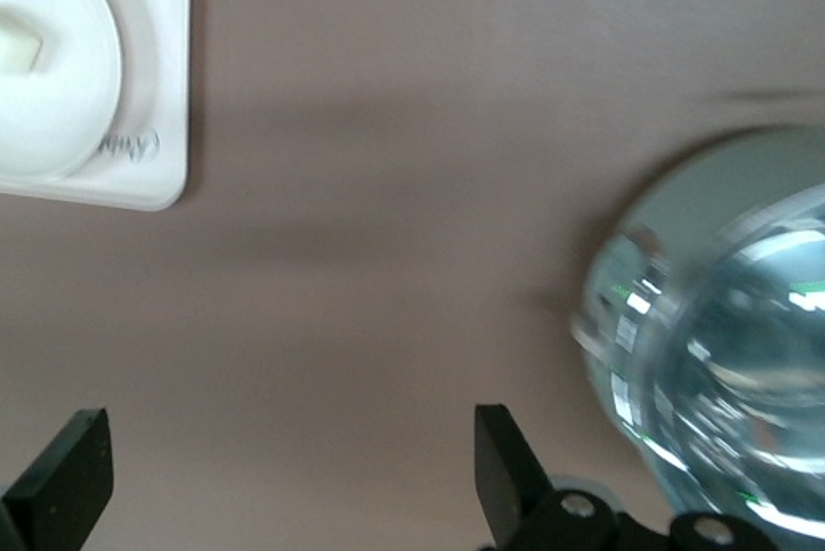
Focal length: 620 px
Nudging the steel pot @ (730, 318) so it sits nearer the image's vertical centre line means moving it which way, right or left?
Left

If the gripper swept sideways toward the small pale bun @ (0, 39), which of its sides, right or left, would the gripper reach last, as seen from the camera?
Left

